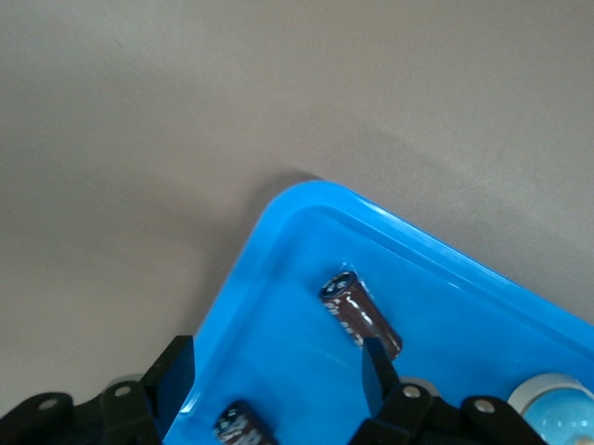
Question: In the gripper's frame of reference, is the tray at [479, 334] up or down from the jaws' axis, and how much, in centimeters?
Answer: Down 2.5 centimeters

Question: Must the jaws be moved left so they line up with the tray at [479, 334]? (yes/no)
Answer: No

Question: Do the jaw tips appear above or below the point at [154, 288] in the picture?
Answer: Below

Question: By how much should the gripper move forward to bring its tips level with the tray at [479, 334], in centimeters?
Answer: Around 9.5 centimeters

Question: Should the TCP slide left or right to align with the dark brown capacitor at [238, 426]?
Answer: Left

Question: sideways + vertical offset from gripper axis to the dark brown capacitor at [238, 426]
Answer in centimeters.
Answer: Left 3.5 centimeters, then down 9.2 centimeters

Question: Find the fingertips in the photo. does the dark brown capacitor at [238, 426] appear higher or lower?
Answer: Lower

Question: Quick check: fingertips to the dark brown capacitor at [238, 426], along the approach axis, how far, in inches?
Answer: Around 3.5 inches

